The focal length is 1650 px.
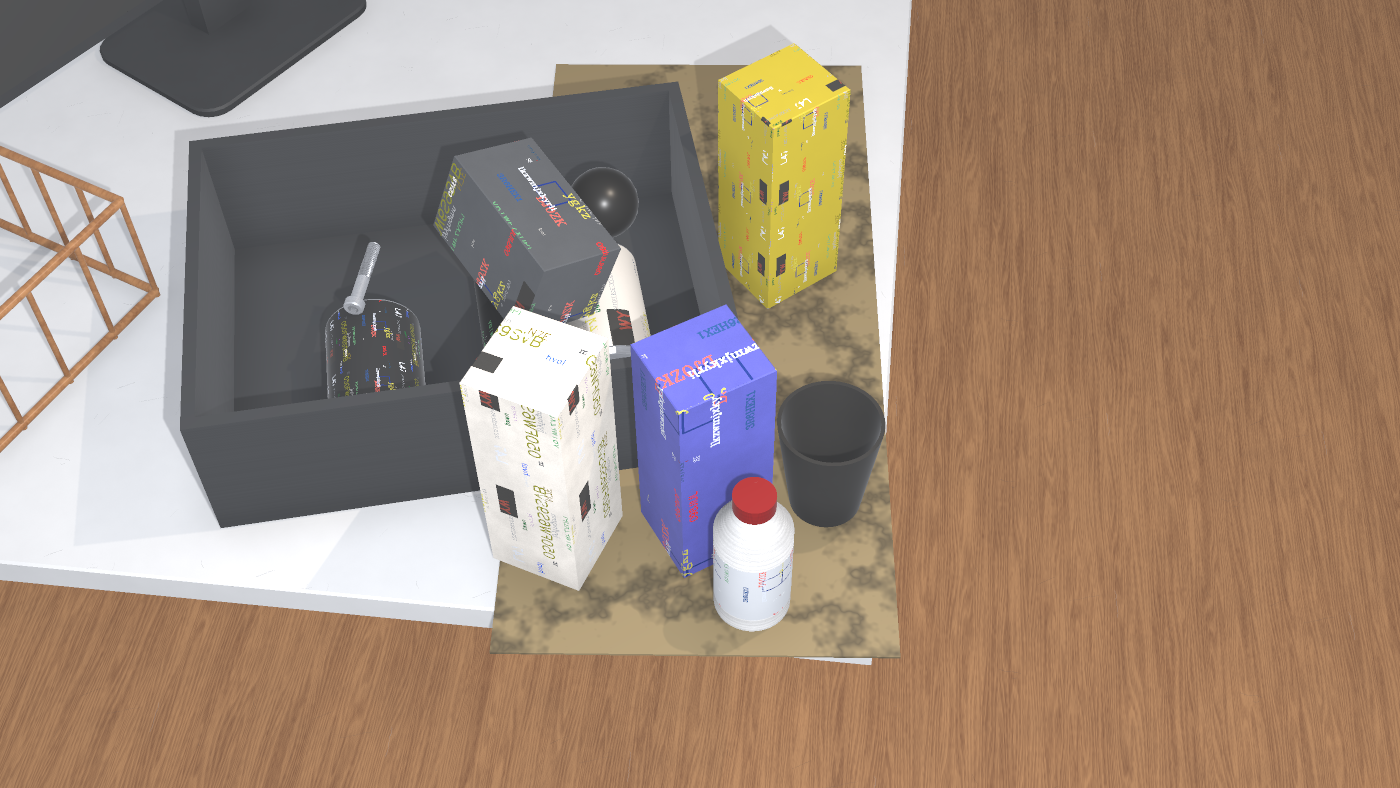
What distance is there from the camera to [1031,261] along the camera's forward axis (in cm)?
250.0

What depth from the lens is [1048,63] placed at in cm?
279.1

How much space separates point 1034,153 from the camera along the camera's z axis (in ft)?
8.696

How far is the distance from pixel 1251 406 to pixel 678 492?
143.4 centimetres

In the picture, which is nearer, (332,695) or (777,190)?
(777,190)

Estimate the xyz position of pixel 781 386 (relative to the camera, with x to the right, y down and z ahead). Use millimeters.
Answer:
(65, -6, 1315)

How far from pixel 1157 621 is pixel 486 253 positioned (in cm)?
121.3

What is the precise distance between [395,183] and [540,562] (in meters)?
0.386

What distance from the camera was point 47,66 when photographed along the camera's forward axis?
1437 millimetres

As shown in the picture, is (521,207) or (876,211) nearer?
(521,207)

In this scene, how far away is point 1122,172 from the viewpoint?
262.1 cm

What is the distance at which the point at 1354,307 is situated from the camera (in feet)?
7.986

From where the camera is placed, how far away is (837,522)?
122.5 cm

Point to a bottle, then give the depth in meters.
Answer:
[752,557], 1.103 meters

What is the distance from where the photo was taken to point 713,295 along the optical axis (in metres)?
1.249

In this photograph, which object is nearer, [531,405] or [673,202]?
[531,405]

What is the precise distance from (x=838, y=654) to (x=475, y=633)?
1.021 metres

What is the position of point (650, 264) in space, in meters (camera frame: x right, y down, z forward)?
(-0.042, -0.110, 1.397)
